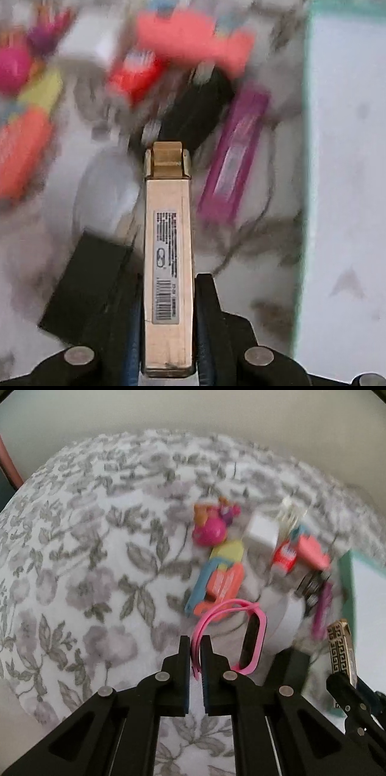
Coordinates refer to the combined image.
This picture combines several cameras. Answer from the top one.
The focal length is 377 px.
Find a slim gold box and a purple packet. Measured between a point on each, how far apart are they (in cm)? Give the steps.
Slim gold box: pixel (168, 244), depth ≈ 11.6 cm
Purple packet: pixel (233, 153), depth ≈ 19.1 cm
Difference in the image plane ≈ 4.9 cm
Depth difference = 19.1 − 11.6 = 7.5 cm
Distance = √(difference in the image plane² + depth difference²) = √(4.9² + 7.5²) = 9.0 cm
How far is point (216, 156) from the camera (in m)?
0.19
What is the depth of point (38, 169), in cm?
23.0
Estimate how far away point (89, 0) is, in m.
0.28
